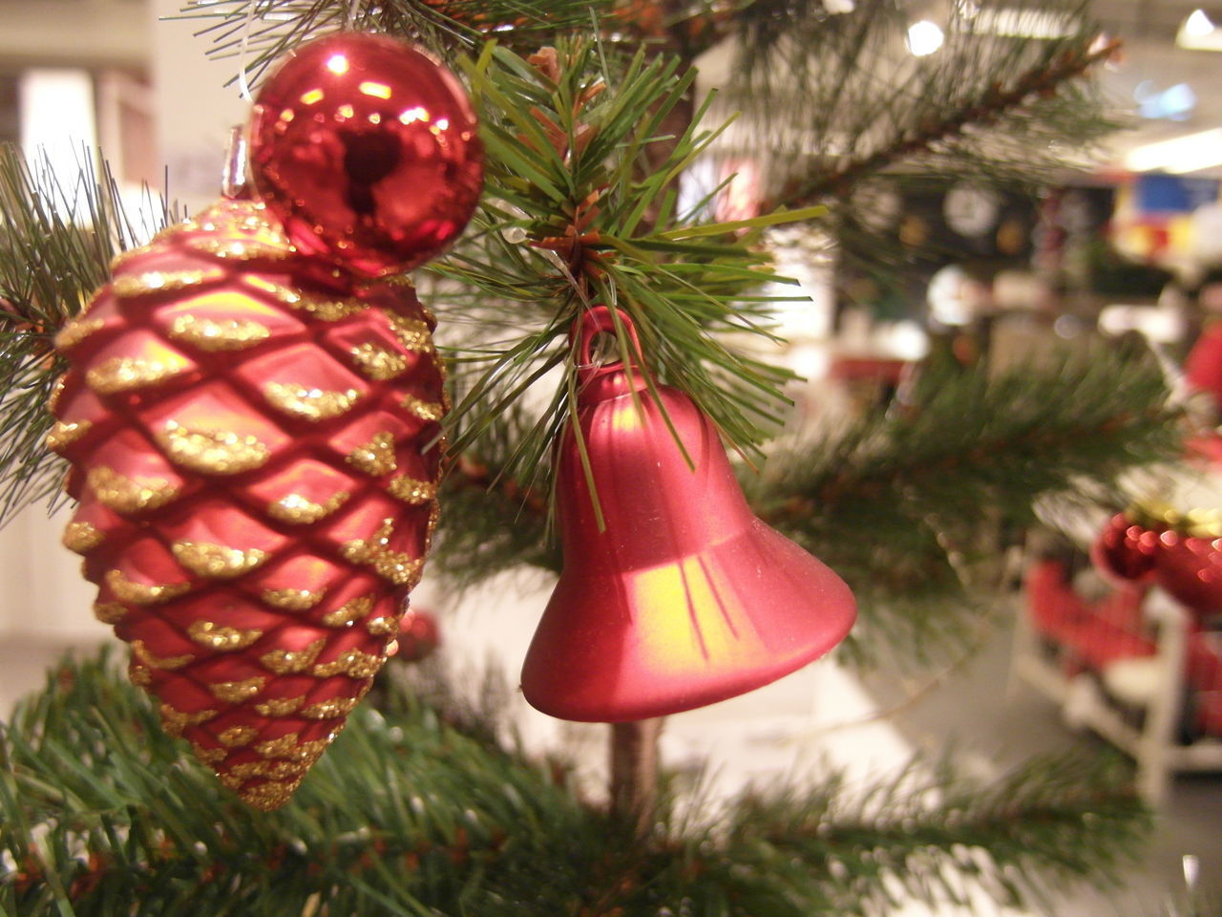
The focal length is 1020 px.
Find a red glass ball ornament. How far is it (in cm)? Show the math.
Pixel: (366, 152)
Endpoints: (295, 53), (436, 252)
Apparent span = √((436 - 295)² + (252 - 53)²) = 244 px
Actual span ≈ 3.7 cm
Depth = focal length × actual span / apparent span = 1020 × 3.7 / 244 = 15.5 cm
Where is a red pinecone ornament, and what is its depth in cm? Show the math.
Pixel: (248, 484)
Endpoints: (229, 201), (273, 807)
Apparent span = √((273 - 229)² + (807 - 201)²) = 608 px
Actual span ≈ 9.5 cm
Depth = focal length × actual span / apparent span = 1020 × 9.5 / 608 = 15.9 cm
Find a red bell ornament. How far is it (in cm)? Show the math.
Pixel: (664, 564)
Endpoints: (596, 310), (705, 703)
Apparent span = √((705 - 596)² + (703 - 310)²) = 408 px
Actual span ≈ 7.6 cm
Depth = focal length × actual span / apparent span = 1020 × 7.6 / 408 = 19.0 cm
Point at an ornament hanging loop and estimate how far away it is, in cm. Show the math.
Pixel: (601, 368)
Endpoints: (600, 306), (612, 396)
Apparent span = √((612 - 600)² + (396 - 306)²) = 91 px
Actual span ≈ 1.7 cm
Depth = focal length × actual span / apparent span = 1020 × 1.7 / 91 = 19.1 cm
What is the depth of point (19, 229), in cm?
22.6
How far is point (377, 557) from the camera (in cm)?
16.6
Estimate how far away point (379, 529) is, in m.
0.166
